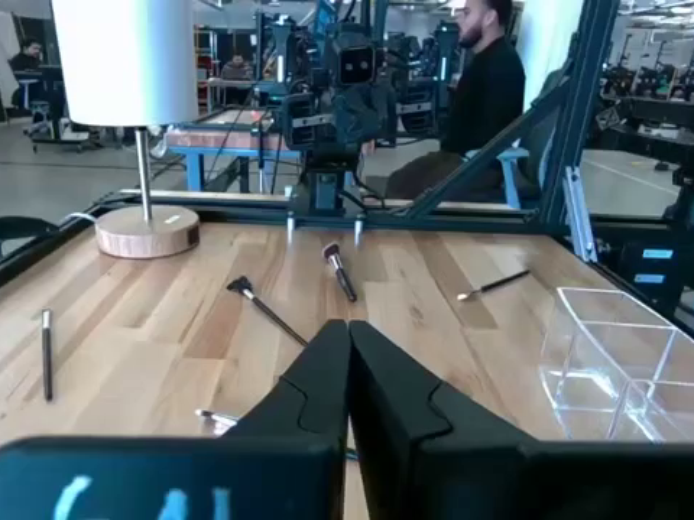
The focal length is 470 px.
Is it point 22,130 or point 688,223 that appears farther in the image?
point 22,130

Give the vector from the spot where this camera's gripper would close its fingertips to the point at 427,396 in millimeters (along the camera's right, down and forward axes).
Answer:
(10, 0, -39)

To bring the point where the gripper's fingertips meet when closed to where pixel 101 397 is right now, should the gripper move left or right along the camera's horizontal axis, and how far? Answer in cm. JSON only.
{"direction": "left", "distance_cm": 18.9}

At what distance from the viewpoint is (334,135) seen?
559 mm

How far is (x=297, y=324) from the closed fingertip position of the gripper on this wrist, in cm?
36.4

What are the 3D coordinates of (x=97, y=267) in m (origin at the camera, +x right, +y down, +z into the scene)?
(-0.308, 0.010, 0.554)

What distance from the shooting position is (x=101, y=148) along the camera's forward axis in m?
4.540

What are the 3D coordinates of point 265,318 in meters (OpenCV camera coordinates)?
(-0.084, 0.060, 0.472)

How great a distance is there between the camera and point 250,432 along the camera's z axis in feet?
0.188

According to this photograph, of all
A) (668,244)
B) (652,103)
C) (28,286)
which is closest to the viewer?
(28,286)

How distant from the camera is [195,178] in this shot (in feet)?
5.271

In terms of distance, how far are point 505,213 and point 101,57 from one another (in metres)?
0.652

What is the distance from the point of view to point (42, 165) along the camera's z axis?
3973 millimetres

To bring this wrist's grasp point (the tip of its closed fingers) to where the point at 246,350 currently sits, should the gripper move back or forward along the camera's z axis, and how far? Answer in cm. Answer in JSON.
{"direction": "forward", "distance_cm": 30.8}

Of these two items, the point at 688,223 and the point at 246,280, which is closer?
the point at 246,280

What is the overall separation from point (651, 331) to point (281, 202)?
0.554 metres

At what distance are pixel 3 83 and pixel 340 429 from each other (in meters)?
5.213

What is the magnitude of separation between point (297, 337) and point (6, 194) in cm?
383.0

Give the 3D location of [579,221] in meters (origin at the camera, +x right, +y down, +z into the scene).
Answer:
(0.341, -0.056, 0.718)

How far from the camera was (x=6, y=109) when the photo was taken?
401.8cm

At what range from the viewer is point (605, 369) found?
0.430 metres

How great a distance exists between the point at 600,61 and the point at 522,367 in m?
0.507

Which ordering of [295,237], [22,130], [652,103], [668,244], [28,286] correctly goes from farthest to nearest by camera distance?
[22,130]
[652,103]
[668,244]
[295,237]
[28,286]

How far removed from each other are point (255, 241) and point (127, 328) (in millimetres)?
263

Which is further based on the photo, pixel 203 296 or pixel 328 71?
pixel 328 71

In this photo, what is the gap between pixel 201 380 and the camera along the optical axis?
0.373m

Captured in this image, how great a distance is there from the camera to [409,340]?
0.454 m
